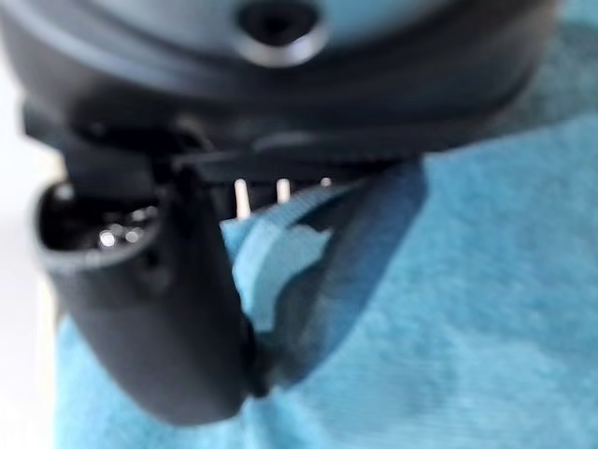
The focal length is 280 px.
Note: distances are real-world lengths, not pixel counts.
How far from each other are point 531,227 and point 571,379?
0.144 ft

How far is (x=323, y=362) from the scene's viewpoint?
9.4 cm

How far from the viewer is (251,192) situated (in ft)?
0.421

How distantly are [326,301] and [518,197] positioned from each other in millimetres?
67

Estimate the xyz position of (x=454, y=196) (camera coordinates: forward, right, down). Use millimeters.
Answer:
(91, 50, -12)

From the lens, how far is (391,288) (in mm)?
93

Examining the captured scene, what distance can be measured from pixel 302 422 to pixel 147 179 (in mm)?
89

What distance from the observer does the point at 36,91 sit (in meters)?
0.049

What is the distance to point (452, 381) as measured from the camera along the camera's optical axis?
8.5 cm

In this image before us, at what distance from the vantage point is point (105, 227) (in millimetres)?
63

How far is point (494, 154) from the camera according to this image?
8.9 cm

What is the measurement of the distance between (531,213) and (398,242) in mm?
39

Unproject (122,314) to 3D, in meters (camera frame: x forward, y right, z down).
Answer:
(0.062, -0.038, 0.018)

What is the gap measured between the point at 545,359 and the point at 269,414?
0.087 m

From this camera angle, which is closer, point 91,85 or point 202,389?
point 91,85

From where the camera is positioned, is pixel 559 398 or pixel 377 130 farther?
pixel 559 398

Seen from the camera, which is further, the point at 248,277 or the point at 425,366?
the point at 248,277

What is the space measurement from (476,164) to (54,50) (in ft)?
0.346

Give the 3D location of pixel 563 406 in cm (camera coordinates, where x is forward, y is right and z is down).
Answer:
(7.7, 7.4, 4.8)

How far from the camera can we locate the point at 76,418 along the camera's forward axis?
5.63 inches

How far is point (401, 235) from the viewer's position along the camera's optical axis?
0.309 ft
